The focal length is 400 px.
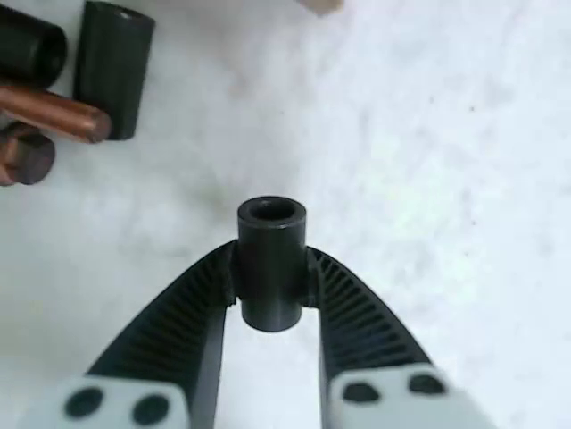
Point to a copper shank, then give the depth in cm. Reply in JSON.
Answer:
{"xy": [49, 107], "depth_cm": 10.8}

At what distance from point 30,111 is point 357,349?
0.10 m

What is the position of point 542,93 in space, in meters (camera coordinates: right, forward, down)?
(0.076, 0.124, -0.037)

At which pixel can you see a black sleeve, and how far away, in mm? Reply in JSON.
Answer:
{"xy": [272, 269], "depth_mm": 113}

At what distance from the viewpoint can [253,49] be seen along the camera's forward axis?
120 mm

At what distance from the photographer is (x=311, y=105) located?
12.5 centimetres

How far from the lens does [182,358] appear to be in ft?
0.28

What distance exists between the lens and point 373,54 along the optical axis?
12.0cm

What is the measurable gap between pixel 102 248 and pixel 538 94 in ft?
0.50

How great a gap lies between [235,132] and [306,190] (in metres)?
0.03

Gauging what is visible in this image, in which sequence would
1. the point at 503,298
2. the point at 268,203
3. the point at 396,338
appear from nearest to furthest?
the point at 396,338 → the point at 268,203 → the point at 503,298

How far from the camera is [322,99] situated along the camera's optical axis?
0.12m

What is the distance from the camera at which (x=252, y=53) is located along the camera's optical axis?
0.12 m

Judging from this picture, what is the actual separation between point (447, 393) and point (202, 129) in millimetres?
99

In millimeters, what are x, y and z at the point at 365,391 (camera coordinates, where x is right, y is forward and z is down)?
(14, 77, 34)

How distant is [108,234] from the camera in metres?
0.14

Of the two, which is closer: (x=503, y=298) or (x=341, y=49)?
(x=341, y=49)

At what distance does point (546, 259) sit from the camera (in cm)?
14.3

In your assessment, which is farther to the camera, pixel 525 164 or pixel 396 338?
pixel 525 164
